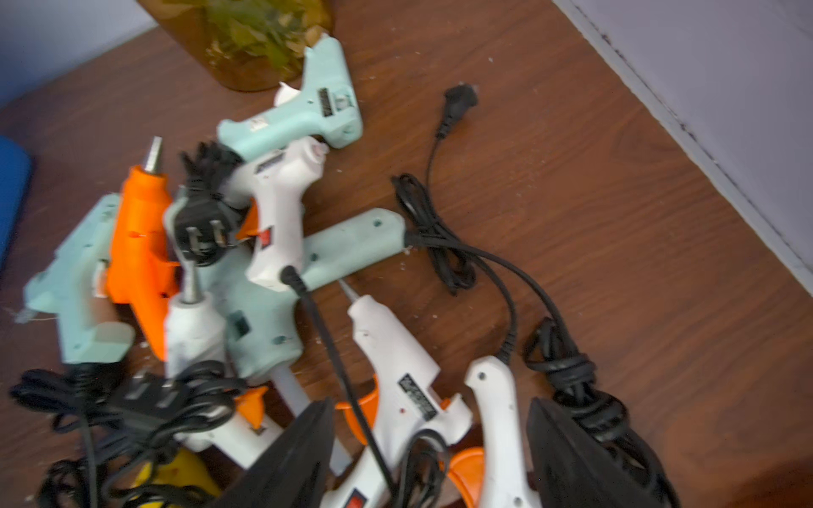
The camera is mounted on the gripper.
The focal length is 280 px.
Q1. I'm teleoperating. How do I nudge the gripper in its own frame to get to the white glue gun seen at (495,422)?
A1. Right 4.1 centimeters / down 7.6 centimeters / forward 5.2 centimeters

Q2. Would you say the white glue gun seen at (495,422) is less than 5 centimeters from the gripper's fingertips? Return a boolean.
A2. False

